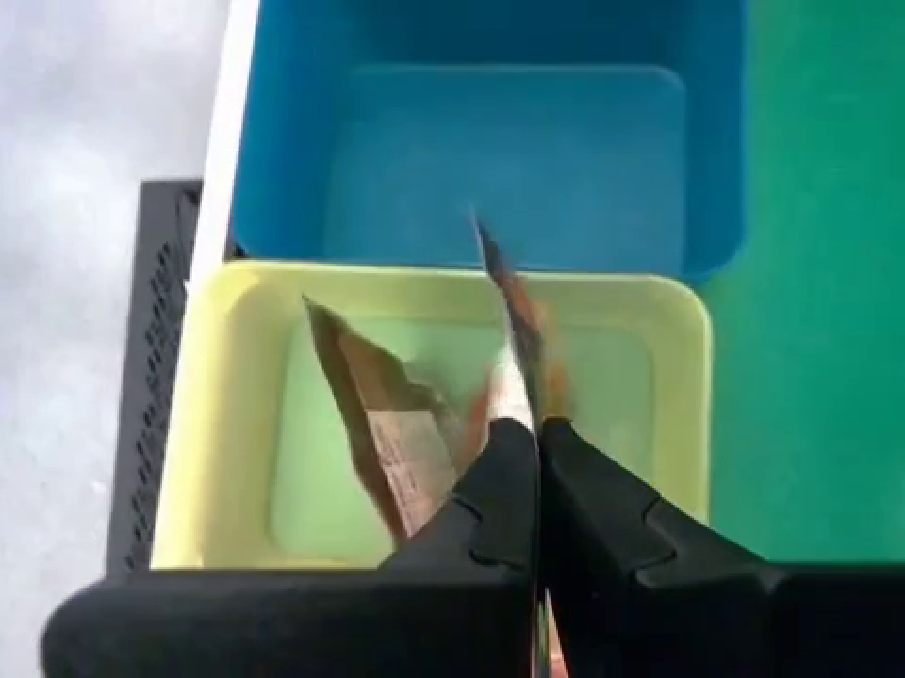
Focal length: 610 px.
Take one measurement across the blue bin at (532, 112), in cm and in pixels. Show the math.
Actual span ≈ 18.7 cm
Edge pixels: (244, 136), (744, 140)
Span in pixels = √((744 − 244)² + (140 − 136)²) = 500 px
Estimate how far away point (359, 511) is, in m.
0.271
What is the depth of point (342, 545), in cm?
26.8
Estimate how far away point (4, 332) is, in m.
1.225
